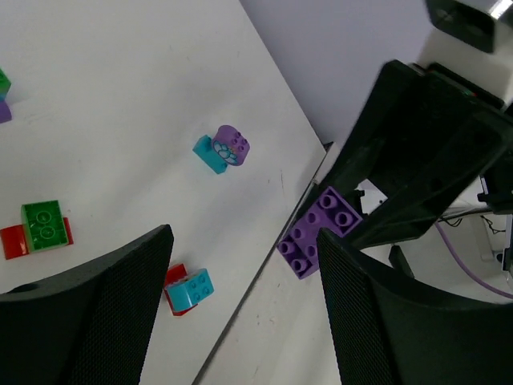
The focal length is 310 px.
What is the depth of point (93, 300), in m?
0.081
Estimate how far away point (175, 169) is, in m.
0.490
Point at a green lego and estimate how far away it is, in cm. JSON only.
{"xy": [43, 222], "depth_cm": 31.1}
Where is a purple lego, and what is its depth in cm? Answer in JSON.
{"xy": [332, 212], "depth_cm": 21.3}
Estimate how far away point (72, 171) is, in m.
0.379
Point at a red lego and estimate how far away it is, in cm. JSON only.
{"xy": [177, 272], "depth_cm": 43.5}
